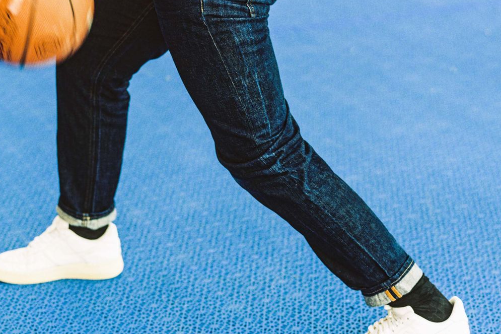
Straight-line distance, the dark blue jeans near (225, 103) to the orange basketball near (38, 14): 0.39 meters.
